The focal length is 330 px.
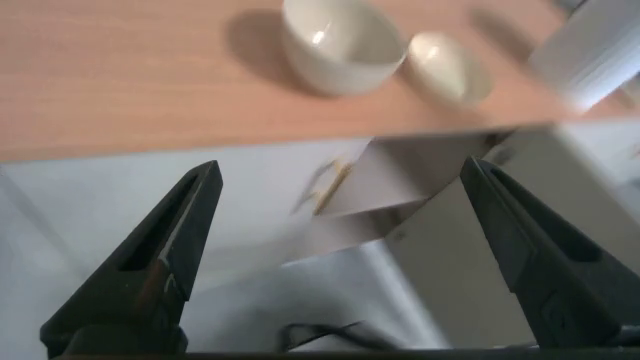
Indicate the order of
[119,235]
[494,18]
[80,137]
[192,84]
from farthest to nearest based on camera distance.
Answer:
[494,18] → [119,235] → [192,84] → [80,137]

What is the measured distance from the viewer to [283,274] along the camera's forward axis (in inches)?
41.34

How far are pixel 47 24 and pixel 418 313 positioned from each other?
119.3 cm

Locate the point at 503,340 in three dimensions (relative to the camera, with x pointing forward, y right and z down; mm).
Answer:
(799, 458, 390)

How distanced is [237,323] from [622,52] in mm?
1040

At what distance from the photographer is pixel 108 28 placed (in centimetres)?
31.2

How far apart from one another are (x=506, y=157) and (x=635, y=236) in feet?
0.786

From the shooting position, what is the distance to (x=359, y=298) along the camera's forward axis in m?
1.094

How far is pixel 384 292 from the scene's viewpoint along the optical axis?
1135mm

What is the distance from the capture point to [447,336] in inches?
37.83

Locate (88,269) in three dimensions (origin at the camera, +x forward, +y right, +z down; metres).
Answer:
(0.523, -0.378, 0.139)

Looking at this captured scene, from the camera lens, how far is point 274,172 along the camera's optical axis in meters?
0.449

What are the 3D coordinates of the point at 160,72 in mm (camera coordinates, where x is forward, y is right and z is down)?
(302, -149, -105)

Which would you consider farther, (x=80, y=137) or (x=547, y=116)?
(x=547, y=116)

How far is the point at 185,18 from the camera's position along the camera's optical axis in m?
0.362

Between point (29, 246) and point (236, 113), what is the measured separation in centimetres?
34.1

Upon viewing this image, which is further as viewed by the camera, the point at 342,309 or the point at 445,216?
the point at 342,309

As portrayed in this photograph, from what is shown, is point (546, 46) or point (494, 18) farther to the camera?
point (494, 18)

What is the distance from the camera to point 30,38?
0.274 metres

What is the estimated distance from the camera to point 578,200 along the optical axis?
0.578m

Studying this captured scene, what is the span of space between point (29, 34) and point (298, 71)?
241 mm

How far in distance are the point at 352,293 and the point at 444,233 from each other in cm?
40.4

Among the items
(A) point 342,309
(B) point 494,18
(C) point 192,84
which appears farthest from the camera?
(A) point 342,309
